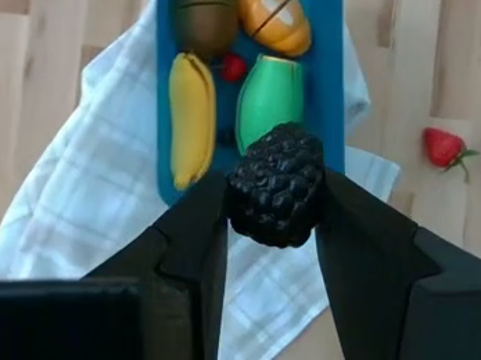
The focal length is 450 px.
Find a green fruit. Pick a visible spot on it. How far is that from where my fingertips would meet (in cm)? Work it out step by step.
Where the fingertips would meet: at (278, 193), depth: about 11.0 cm
Green fruit: at (268, 100), depth: about 32.6 cm
Forward = object depth - fingertip depth = 32.6 - 11.0 = 21.6 cm
Right of the fingertips: about 1.2 cm
Down from the fingertips: about -2.9 cm
Total distance = sqrt(forward^2 + right^2 + down^2) = sqrt(21.6^2 + 1.2^2 + (-2.9)^2) = 21.8 cm
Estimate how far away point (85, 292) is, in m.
0.035
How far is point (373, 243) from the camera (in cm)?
7.1
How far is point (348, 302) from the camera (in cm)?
8.1
